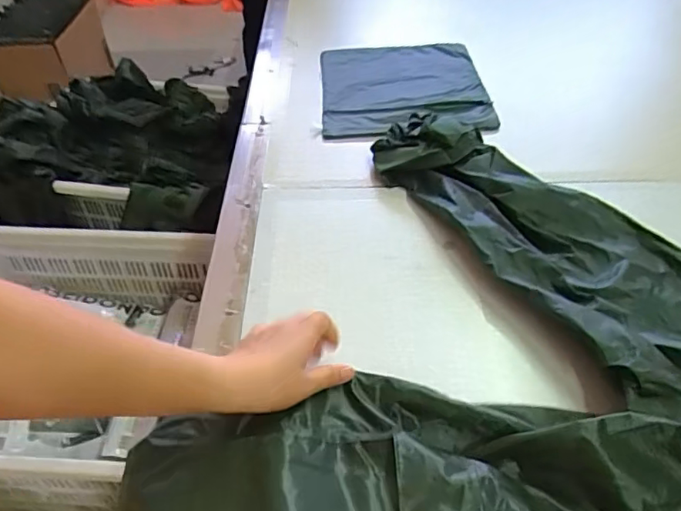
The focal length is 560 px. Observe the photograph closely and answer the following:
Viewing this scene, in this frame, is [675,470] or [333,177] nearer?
[675,470]

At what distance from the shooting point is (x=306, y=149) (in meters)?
0.831

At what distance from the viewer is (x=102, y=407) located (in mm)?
376

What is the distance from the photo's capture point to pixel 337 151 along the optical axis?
821mm

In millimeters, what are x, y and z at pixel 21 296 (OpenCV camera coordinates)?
(-189, 24, 333)

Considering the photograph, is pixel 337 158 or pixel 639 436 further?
pixel 337 158

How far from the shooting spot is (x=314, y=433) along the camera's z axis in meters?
0.459

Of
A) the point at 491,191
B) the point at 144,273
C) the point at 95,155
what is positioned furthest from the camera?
the point at 95,155

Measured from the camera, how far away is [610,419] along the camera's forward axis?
0.445 meters

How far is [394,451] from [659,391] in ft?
0.740

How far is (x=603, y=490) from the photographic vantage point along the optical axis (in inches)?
17.05

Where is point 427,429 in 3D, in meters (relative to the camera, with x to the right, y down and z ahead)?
(0.074, 0.149, 0.480)

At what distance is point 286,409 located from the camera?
46.0cm

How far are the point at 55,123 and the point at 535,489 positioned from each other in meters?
1.569

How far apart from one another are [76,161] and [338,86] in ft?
3.031

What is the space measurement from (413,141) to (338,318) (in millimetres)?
284

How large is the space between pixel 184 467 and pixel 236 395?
0.078m

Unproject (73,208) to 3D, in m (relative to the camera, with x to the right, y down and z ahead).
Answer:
(-0.708, -0.126, 1.489)

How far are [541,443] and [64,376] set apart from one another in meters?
0.353

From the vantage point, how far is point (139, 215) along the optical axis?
1.451 metres

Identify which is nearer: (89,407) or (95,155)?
(89,407)

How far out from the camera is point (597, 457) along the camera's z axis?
43.3cm

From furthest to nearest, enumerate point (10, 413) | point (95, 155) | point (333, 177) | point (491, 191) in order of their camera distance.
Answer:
1. point (95, 155)
2. point (333, 177)
3. point (491, 191)
4. point (10, 413)
